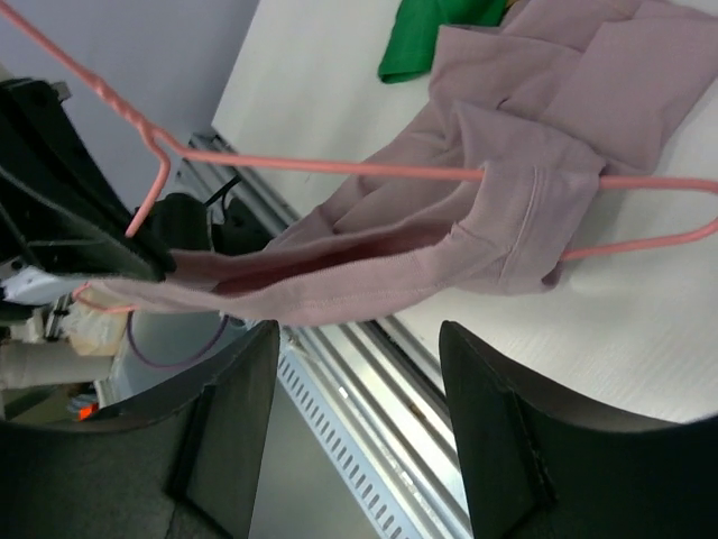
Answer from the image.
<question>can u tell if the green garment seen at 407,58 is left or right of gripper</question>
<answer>right</answer>
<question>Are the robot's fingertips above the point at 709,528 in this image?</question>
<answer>yes</answer>
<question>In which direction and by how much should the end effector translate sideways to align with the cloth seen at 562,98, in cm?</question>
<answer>right 14.9 centimeters</answer>
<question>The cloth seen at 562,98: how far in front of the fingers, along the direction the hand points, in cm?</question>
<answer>22.4 centimeters</answer>
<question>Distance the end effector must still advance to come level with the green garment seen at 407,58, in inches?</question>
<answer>13.1 inches</answer>
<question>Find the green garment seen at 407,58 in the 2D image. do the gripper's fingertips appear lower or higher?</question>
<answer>lower</answer>
